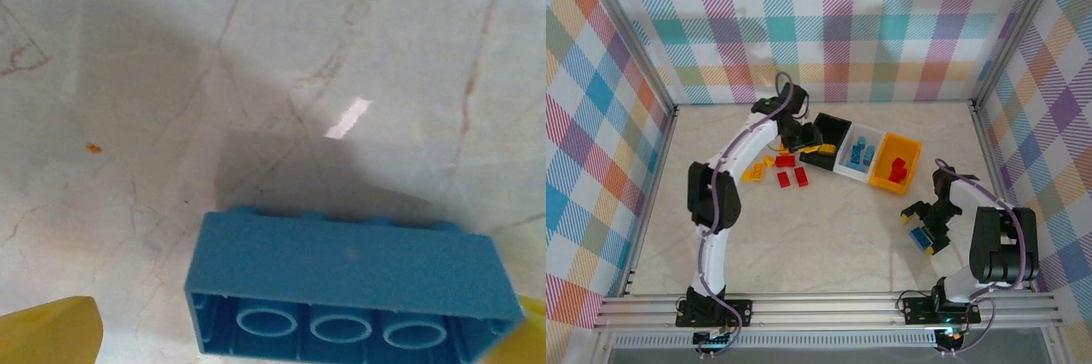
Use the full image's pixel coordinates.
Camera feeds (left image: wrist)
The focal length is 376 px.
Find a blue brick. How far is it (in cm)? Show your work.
Location: (346, 276)
Opposite edges: (187, 276), (521, 305)
Size in the image = √((521 − 187)² + (305 − 276)²) = 335 px
Physical size ≈ 6.3 cm
Depth = focal length × physical size / size in the image = 376 × 6.3 / 335 = 7.1 cm
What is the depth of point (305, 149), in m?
0.075
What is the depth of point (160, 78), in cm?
6.6
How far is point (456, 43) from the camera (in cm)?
5.8
